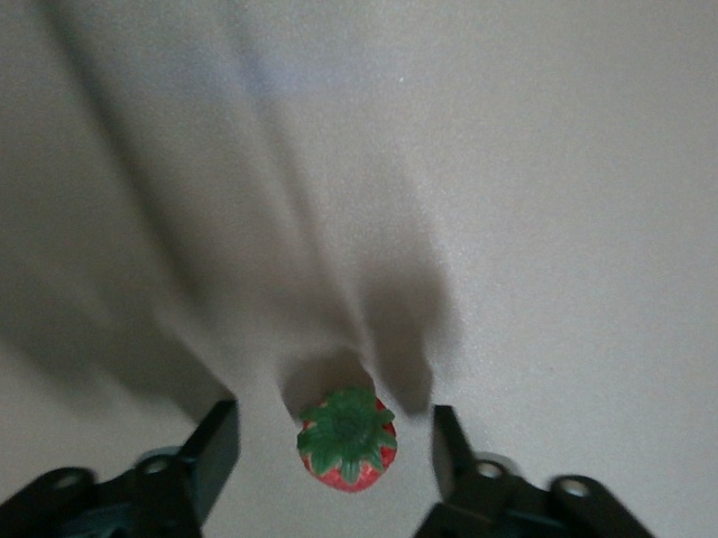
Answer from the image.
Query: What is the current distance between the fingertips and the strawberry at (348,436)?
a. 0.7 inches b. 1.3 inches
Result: b
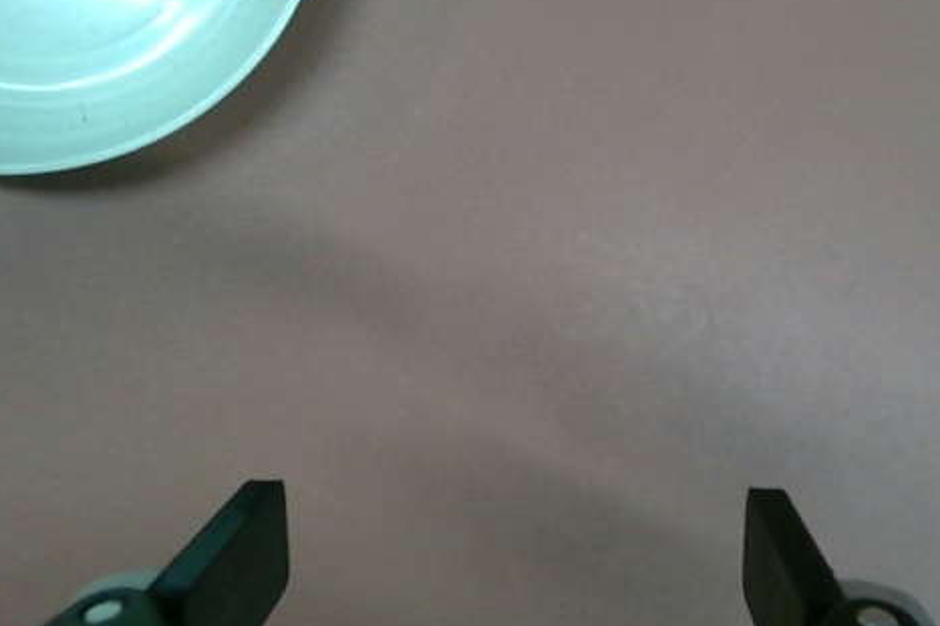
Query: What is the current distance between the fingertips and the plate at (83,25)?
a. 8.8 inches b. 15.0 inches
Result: a
